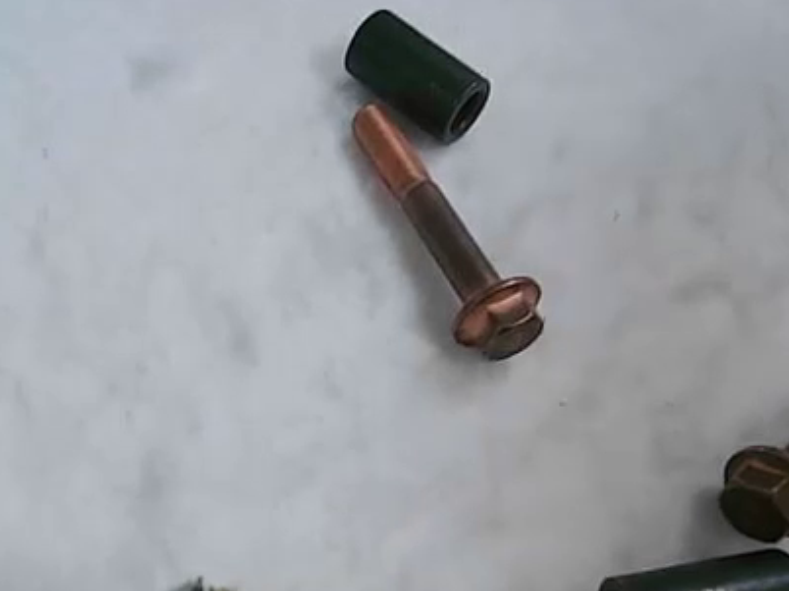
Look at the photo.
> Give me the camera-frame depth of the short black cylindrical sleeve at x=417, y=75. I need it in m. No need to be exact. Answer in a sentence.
The range from the camera to the short black cylindrical sleeve at x=417, y=75 is 0.24 m.
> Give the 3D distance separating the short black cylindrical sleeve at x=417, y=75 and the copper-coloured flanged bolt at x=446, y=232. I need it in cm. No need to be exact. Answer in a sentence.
The estimated distance from the copper-coloured flanged bolt at x=446, y=232 to the short black cylindrical sleeve at x=417, y=75 is 5 cm.
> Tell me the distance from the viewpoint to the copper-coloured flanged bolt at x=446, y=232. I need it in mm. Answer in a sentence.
The copper-coloured flanged bolt at x=446, y=232 sits 216 mm from the camera.
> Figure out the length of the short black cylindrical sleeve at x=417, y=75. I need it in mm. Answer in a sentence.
A ruler laid along the short black cylindrical sleeve at x=417, y=75 would read about 41 mm.
